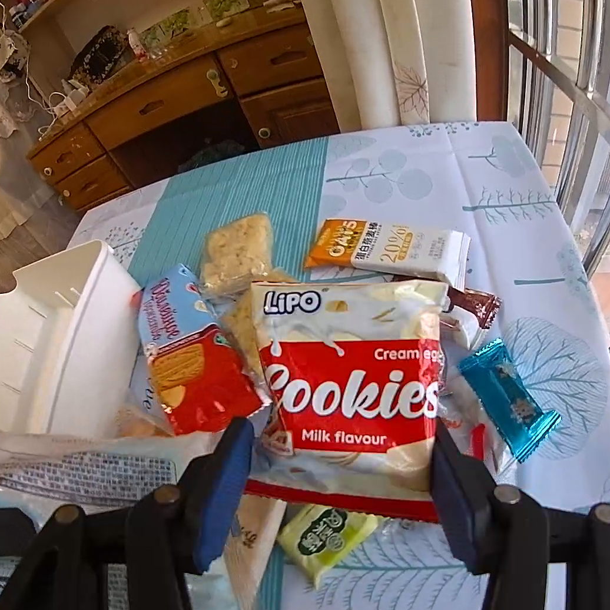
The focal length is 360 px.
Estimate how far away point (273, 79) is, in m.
0.745
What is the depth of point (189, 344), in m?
0.221
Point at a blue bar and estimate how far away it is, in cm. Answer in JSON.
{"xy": [509, 395], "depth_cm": 19.1}
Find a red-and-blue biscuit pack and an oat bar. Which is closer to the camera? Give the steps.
Red-and-blue biscuit pack: at (194, 360), depth ≈ 21.2 cm
Oat bar: at (388, 248), depth ≈ 26.2 cm
Depths: 21.2 < 26.2
Closer: red-and-blue biscuit pack
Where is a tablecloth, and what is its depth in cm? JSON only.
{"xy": [453, 184], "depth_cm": 30.8}
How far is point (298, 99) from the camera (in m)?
0.798
